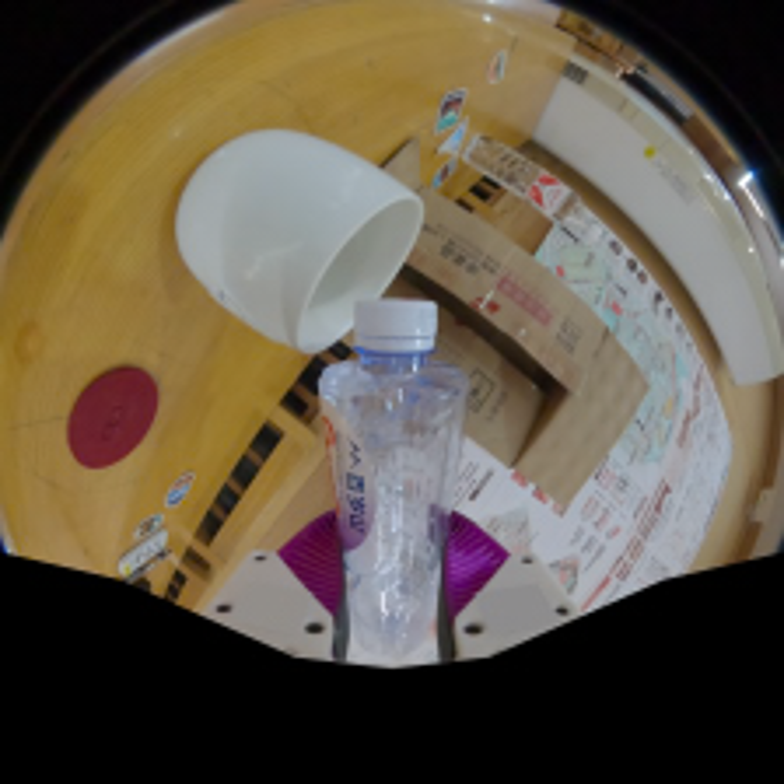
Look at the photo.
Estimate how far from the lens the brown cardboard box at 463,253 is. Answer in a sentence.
The depth of the brown cardboard box at 463,253 is 0.315 meters.
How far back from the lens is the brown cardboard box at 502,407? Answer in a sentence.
The depth of the brown cardboard box at 502,407 is 0.356 meters.
